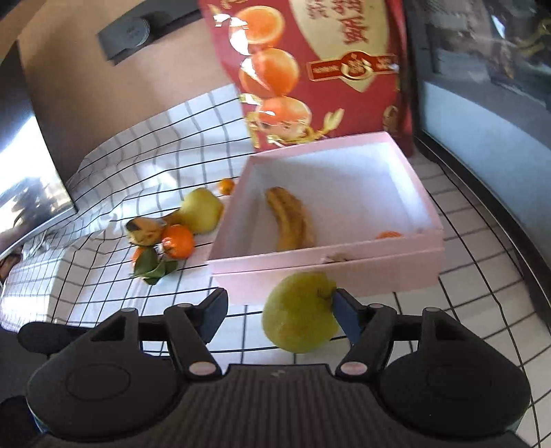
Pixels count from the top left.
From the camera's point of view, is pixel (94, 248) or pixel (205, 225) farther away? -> Of pixel (205, 225) and pixel (94, 248), the more distant from the viewpoint is pixel (94, 248).
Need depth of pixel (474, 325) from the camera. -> The range from the camera to pixel (474, 325) is 15.7 cm.
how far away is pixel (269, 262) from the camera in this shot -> Seen from the camera, pixel (269, 262) lies at a depth of 19.7 cm.
